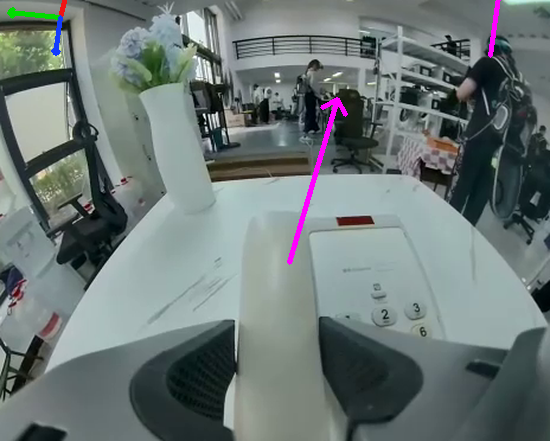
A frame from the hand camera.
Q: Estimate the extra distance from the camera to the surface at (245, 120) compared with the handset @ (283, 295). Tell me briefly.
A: Roughly 4922 millimeters.
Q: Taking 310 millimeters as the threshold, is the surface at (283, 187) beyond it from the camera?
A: yes
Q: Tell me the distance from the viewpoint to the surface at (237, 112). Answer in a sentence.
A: That's 4883 millimeters.
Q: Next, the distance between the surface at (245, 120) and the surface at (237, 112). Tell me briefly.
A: Somewhere around 347 millimeters.
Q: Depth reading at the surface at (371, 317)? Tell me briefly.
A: Somewhere near 121 millimeters.
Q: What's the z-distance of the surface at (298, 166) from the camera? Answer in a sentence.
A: I'd estimate 2488 millimeters.
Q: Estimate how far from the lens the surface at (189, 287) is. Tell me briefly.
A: 198 millimeters or so.
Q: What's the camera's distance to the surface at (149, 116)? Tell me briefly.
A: Looks like 260 millimeters.
